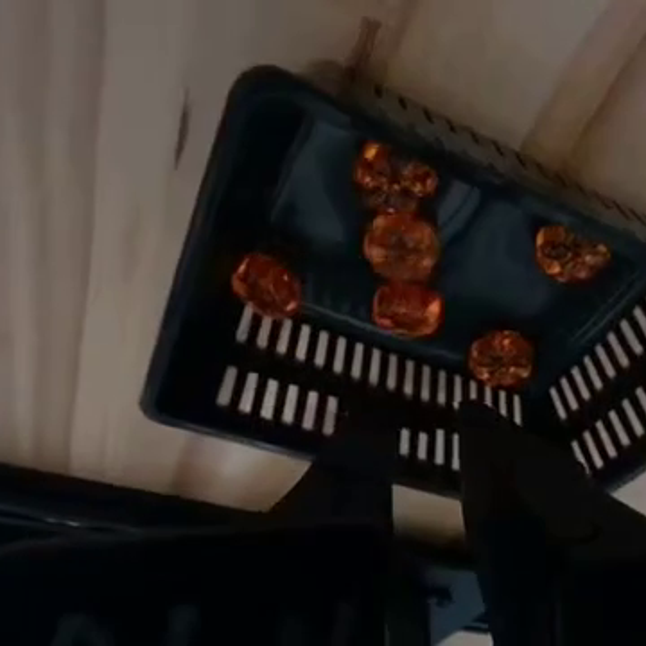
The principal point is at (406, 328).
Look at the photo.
Taking the camera as the origin, where is the small orange trinket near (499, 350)? Express it as x, y, z in cm along x right, y down, z forward. (3.5, 0.8, 21.7)
Give the small orange bead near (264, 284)'s coordinates in the camera frame, in cm, with axes x right, y down, z forward. (-4.5, -1.4, 18.7)
